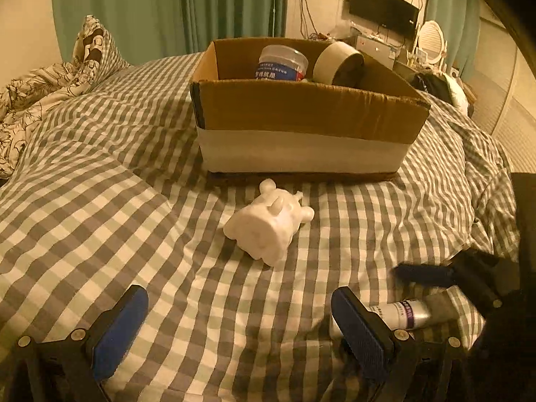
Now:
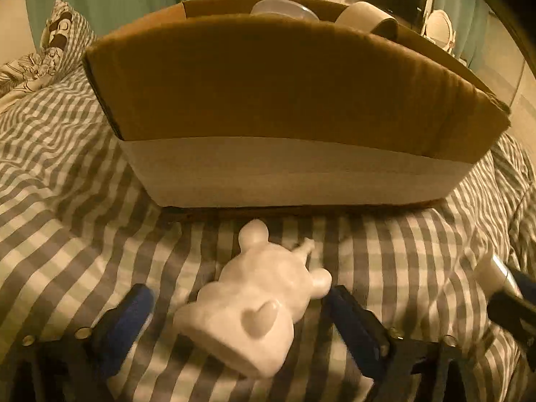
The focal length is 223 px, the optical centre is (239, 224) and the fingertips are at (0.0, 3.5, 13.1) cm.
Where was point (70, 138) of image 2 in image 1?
[128, 133]
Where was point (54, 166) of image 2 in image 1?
[120, 150]
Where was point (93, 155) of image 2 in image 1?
[153, 145]
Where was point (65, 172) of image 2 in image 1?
[131, 154]
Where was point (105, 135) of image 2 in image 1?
[159, 132]
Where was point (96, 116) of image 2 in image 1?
[143, 120]
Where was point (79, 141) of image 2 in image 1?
[138, 136]
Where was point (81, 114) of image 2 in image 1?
[129, 118]
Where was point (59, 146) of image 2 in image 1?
[118, 138]
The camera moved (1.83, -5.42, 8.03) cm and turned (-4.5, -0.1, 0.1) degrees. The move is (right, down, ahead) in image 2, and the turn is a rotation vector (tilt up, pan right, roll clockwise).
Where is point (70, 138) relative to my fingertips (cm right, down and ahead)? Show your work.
Same point in image 1: (128, 133)
Lens distortion: too large to triangulate
Depth by eye ≈ 15.9 cm
Right of the camera ≈ -16.5 cm
Down from the camera ≈ -8.4 cm
Offset = (right, down, depth) - fingertips = (-16.5, -8.4, 15.9) - (0.0, 3.5, 13.1) = (-16.5, -11.9, 2.8) cm
Between the fingers? no
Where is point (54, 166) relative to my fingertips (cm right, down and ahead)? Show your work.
Same point in image 1: (120, 150)
Lens distortion: too large to triangulate
Depth by eye ≈ 13.6 cm
Right of the camera ≈ -15.8 cm
Down from the camera ≈ -4.9 cm
Offset = (right, down, depth) - fingertips = (-15.8, -4.9, 13.6) - (0.0, 3.5, 13.1) = (-15.8, -8.4, 0.5) cm
Between the fingers? no
